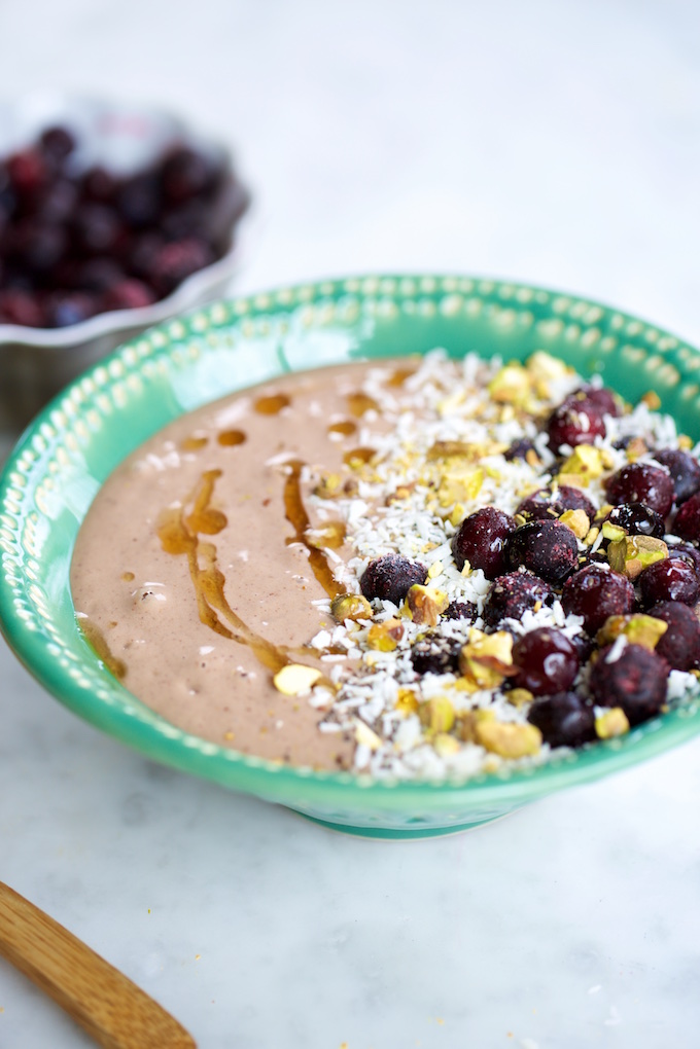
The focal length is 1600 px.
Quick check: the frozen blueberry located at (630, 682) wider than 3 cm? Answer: nope
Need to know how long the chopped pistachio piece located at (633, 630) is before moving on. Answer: approx. 1.3 cm
